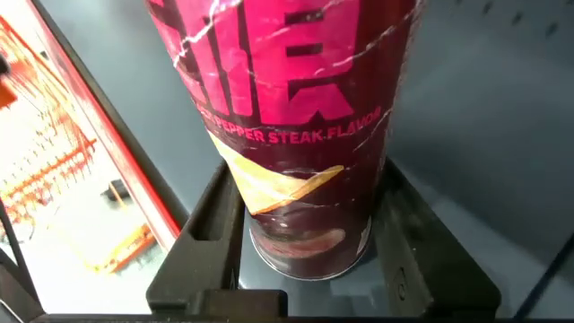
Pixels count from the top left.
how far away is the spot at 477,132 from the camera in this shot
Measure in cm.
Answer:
That's 18.9 cm.
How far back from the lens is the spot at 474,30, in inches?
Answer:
About 9.3 in from the camera.
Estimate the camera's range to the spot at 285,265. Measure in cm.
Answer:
The camera is 12.3 cm from the spot at 285,265.
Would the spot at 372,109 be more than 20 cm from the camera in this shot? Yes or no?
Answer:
no
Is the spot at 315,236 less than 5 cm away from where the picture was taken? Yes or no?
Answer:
no
